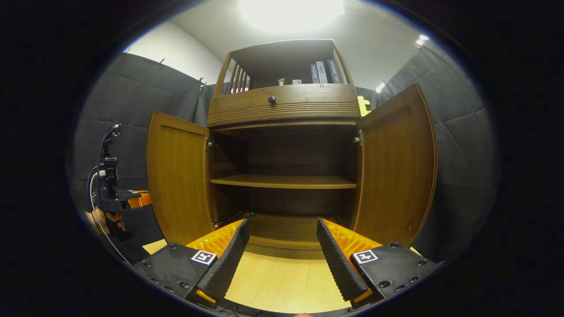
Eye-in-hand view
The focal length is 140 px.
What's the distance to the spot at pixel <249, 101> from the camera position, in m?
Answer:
0.448m
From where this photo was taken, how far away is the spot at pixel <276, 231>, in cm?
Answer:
58.3cm
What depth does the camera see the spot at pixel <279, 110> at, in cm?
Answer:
42.6cm
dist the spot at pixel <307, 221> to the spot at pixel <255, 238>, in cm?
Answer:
32.6cm
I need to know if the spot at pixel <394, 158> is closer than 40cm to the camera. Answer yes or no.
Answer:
yes
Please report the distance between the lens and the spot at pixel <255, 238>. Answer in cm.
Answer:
50.8cm
